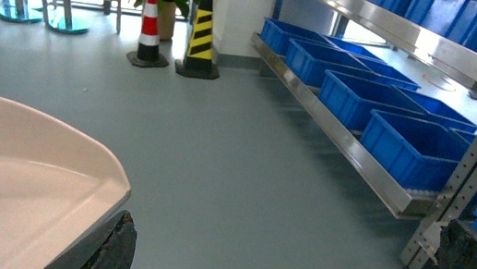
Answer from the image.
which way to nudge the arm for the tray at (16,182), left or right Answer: Hmm, left.
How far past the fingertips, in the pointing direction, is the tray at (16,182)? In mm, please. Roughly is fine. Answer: That'd be 136 mm.
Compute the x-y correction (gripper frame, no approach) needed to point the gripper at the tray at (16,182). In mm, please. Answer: Shift 180 mm left and 87 mm down.
